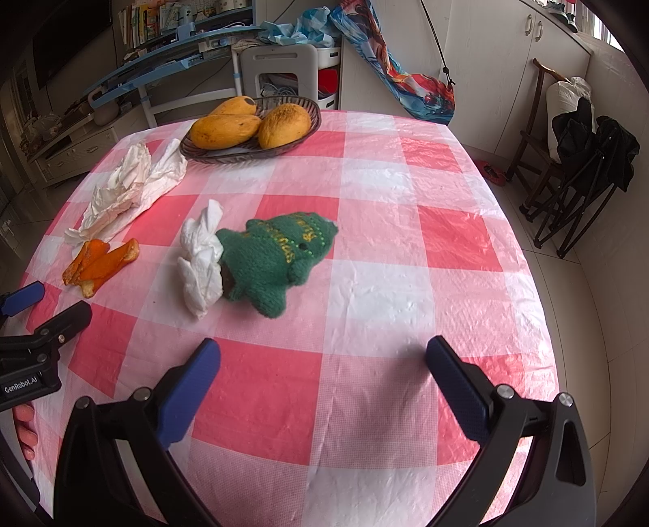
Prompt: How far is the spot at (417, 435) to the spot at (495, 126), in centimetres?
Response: About 127.7 cm.

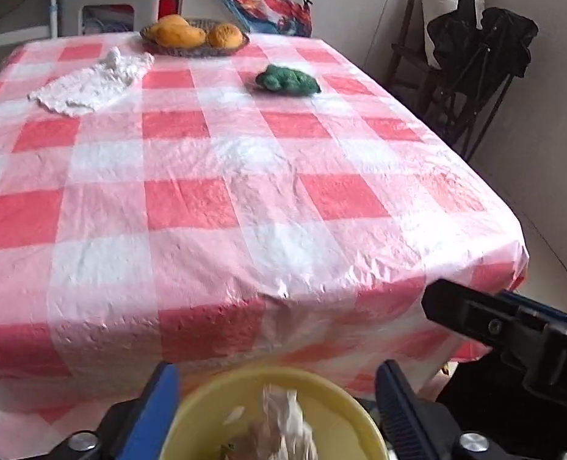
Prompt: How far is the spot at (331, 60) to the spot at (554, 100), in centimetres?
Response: About 109.4 cm.

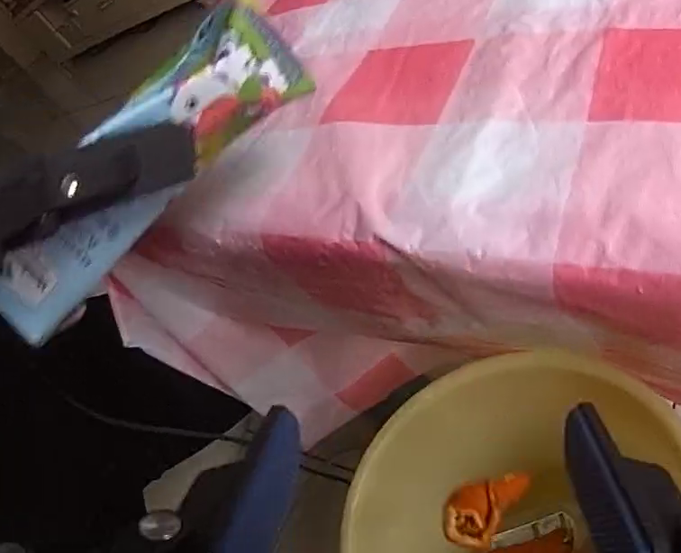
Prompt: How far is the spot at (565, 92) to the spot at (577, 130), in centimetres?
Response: About 2.1 cm.

